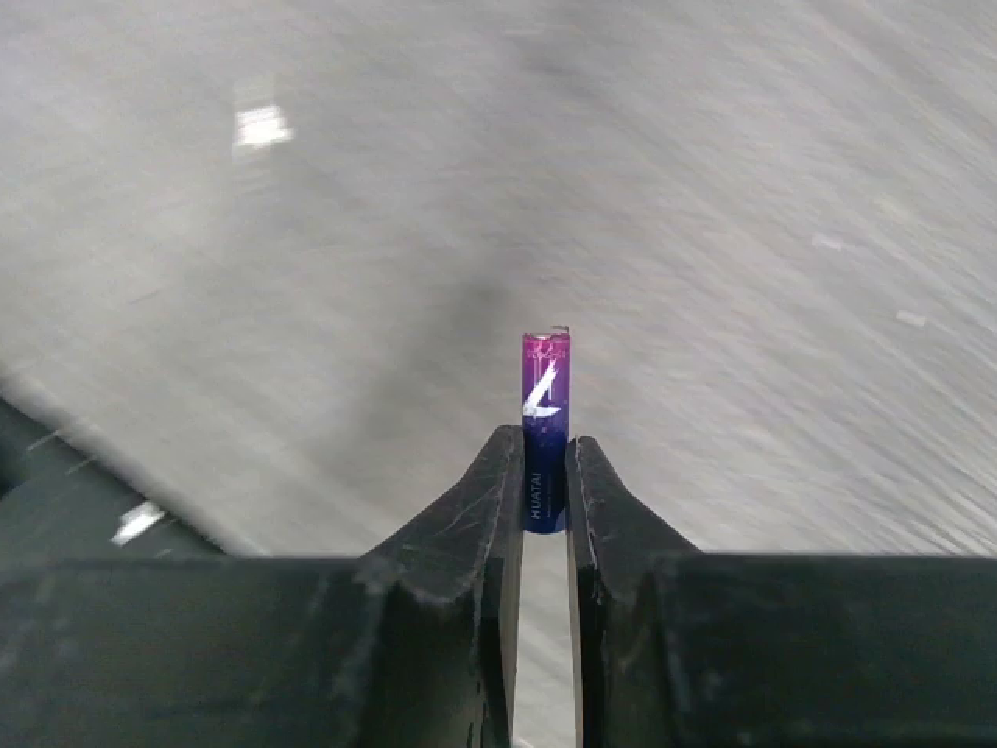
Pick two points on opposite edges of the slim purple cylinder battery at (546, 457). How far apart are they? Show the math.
Actual span: about 4.0 cm
Edge pixels: (546, 334), (546, 533)
Span in the image = 533 - 334 = 199 px
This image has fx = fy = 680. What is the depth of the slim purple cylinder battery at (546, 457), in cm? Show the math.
Distance from the camera = focal length * actual span / span in the image = 680 * 4.0 / 199 = 13.7 cm
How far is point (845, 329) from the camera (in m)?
0.200
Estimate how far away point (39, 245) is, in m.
0.187
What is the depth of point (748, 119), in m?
0.198
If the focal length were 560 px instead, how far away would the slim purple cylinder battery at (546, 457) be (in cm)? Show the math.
Distance from the camera = focal length * actual span / span in the image = 560 * 4.0 / 199 = 11.3 cm
